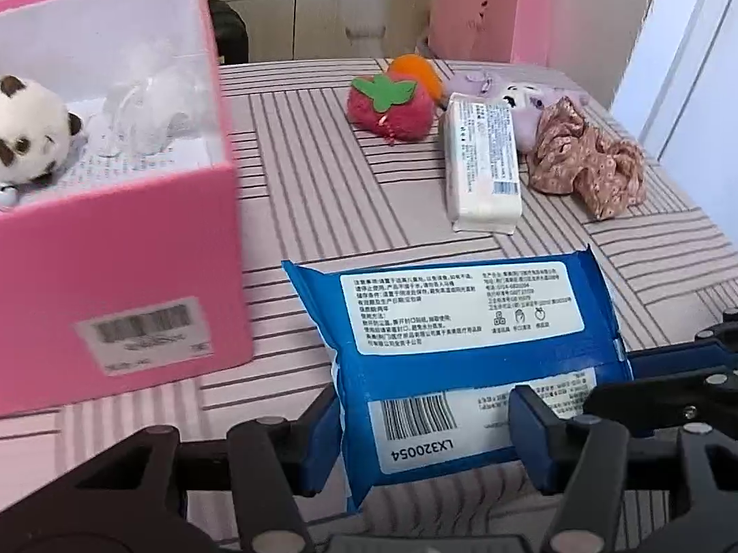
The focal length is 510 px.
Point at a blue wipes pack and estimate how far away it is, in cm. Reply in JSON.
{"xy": [452, 328], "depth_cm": 16.7}
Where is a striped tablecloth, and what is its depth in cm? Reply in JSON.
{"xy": [350, 198], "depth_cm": 31.3}
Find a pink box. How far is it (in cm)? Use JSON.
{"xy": [77, 294], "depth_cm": 14.4}
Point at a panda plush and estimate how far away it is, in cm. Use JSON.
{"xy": [19, 130], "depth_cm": 22.3}
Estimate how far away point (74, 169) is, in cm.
28.1
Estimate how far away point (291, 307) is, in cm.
24.9
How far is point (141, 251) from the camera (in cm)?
14.6
